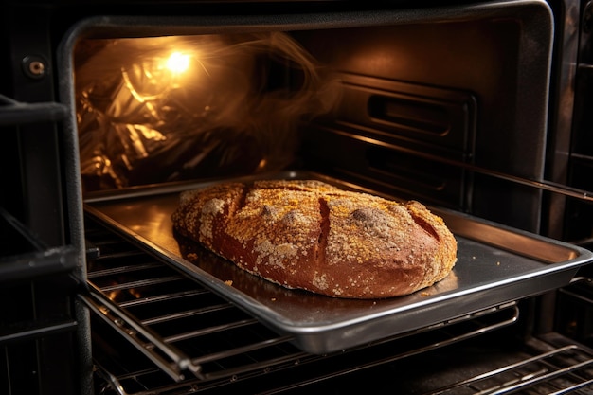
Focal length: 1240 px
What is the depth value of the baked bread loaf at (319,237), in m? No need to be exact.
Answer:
1.17 m
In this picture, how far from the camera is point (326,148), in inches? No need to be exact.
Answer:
61 in
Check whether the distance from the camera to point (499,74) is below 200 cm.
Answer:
yes
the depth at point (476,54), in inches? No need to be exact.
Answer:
51 in
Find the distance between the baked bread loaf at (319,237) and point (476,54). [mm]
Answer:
280 mm
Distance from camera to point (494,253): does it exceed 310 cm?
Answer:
no
